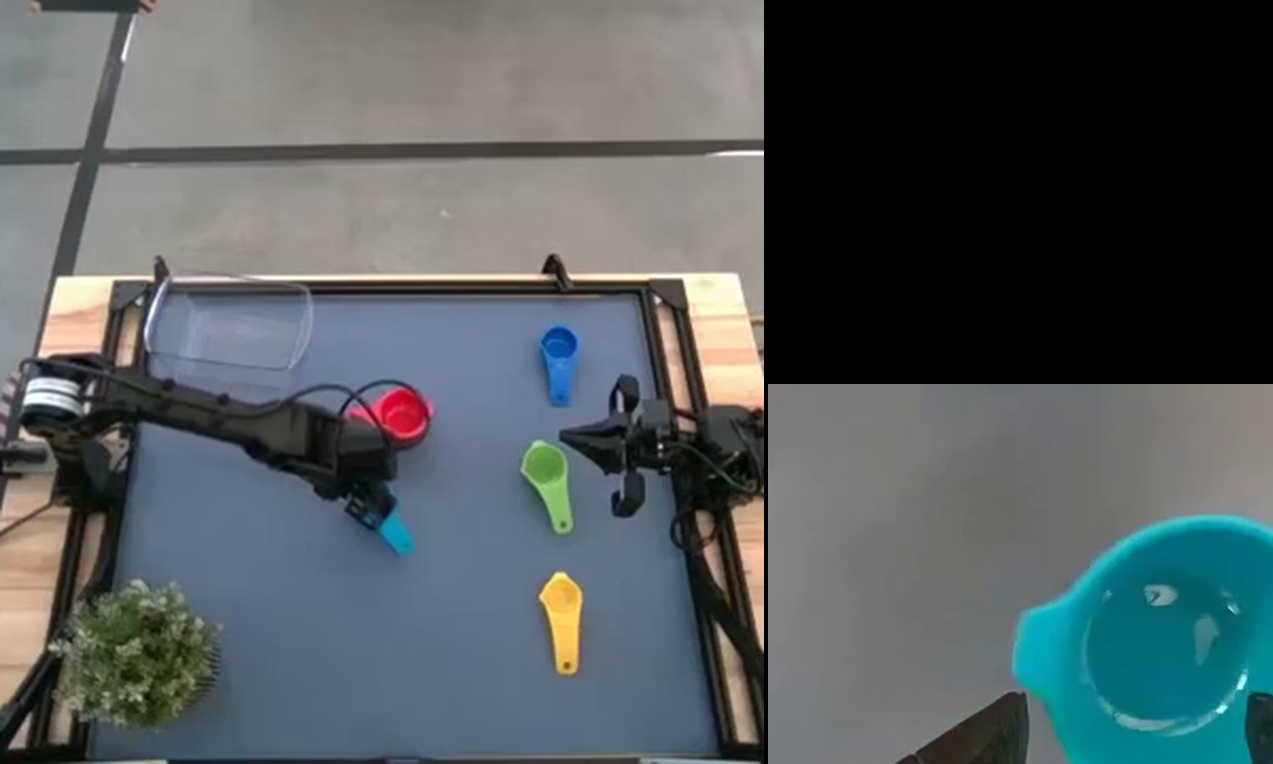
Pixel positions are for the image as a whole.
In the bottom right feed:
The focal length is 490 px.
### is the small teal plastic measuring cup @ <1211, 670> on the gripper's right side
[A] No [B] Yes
B

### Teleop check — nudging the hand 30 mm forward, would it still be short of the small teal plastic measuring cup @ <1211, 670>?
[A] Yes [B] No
A

